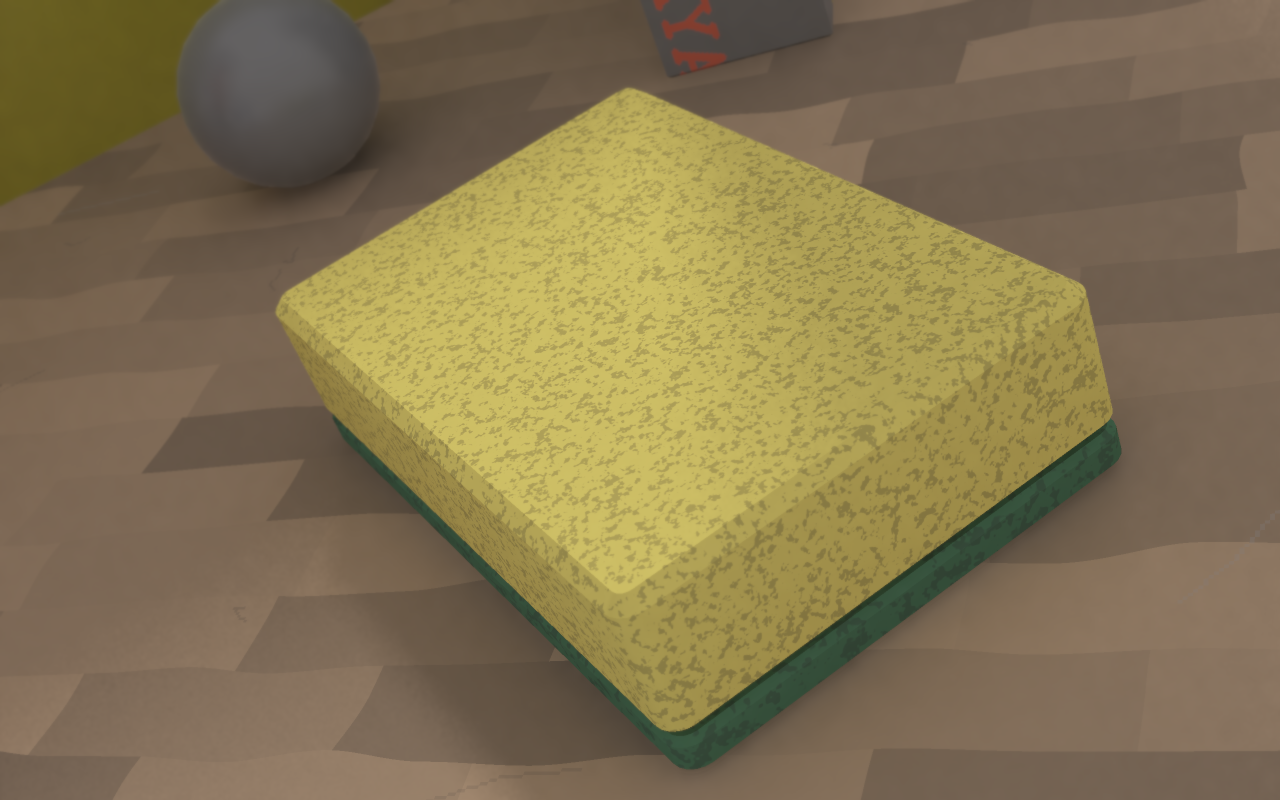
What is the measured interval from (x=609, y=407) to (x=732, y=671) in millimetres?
41

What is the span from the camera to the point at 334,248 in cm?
36.9

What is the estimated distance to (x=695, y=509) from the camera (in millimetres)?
216

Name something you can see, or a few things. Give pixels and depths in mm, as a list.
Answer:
- sponge [704,405]: 232 mm

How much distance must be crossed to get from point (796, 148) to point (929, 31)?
0.141ft

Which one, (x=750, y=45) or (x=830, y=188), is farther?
(x=750, y=45)

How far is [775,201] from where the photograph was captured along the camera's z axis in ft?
0.875

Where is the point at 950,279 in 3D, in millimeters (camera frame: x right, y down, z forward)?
(40, -16, 236)

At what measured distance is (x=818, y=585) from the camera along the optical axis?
221mm

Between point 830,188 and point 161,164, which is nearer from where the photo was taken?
point 830,188

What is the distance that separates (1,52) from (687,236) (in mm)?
237

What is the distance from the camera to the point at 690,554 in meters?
0.210

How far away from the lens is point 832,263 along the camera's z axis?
24.9cm

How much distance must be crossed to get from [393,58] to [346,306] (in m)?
0.170

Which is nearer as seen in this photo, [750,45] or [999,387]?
[999,387]

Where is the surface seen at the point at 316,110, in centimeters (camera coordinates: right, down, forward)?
(-6.7, -6.0, 37.3)

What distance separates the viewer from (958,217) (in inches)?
11.91

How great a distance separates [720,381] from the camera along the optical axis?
23.5 centimetres
